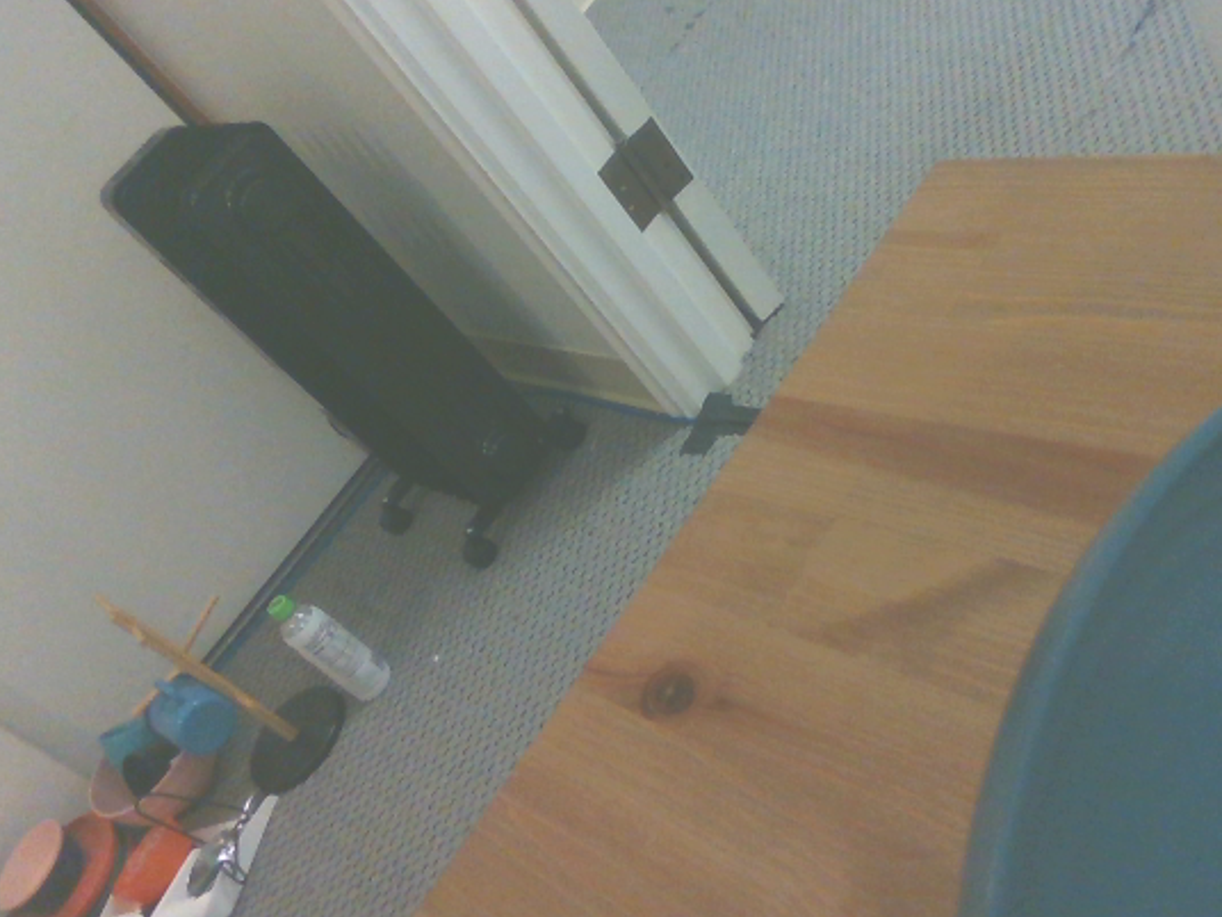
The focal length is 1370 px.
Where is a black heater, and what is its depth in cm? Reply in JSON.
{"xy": [220, 197], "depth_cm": 163.3}
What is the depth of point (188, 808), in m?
1.965
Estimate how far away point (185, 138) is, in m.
1.762
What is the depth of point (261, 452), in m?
2.226
